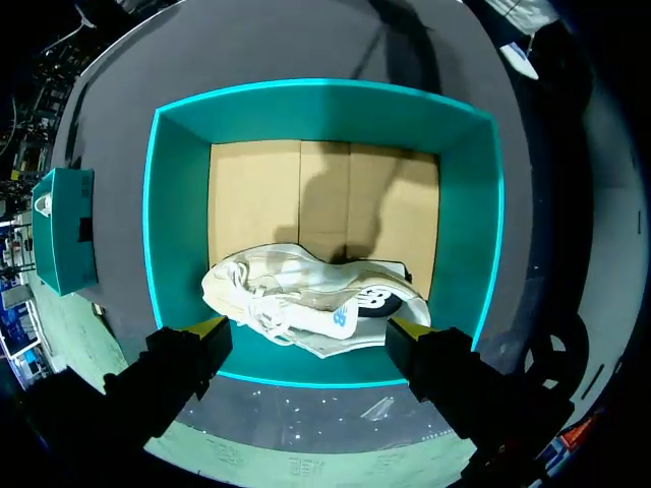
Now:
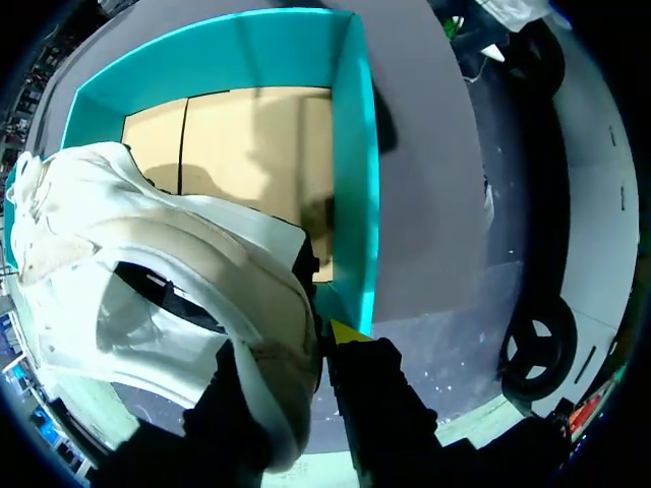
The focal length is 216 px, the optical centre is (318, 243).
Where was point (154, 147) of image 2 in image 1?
[260, 190]
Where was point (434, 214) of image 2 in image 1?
hidden
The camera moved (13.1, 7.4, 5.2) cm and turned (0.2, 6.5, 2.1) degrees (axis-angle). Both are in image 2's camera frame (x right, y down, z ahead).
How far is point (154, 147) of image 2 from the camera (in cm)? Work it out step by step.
Match in image 1: (260, 190)
Lens distortion: too large to triangulate
Estimated depth ~ 23.0 cm
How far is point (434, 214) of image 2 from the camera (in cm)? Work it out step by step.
Match in image 1: hidden, so can't triangulate
Estimated depth ~ 29.8 cm
